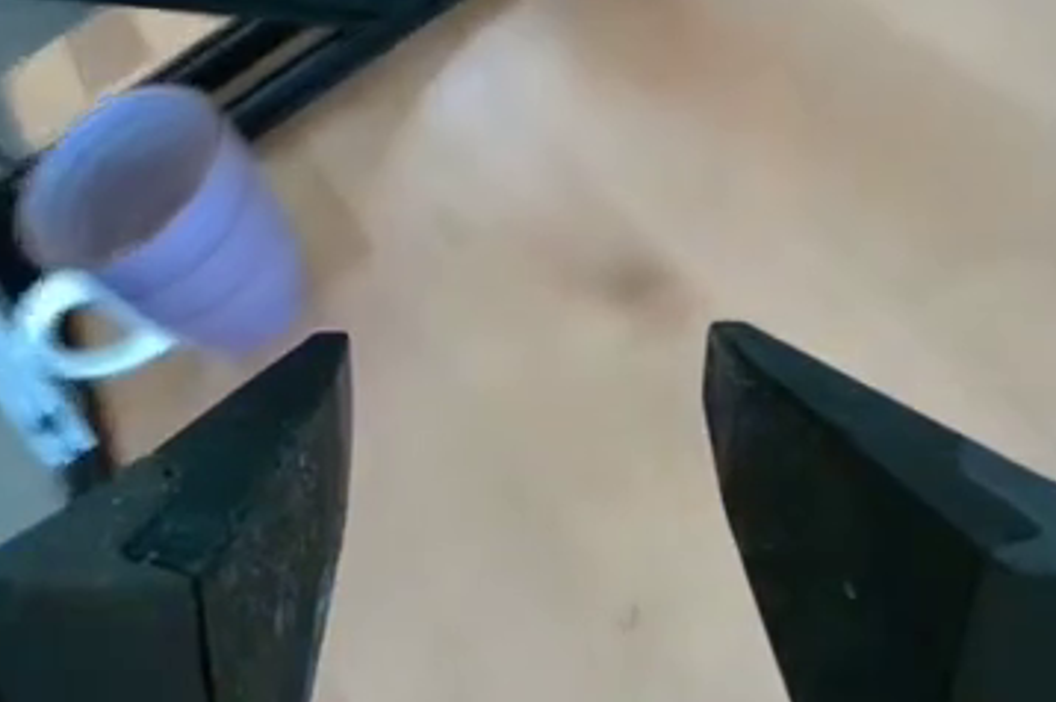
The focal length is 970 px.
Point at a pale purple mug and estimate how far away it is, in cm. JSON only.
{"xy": [151, 213], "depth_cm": 36.0}
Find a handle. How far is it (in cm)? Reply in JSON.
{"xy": [66, 293], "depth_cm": 35.8}
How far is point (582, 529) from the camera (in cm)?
33.2
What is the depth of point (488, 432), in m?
0.364
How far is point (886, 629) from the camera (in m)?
0.074
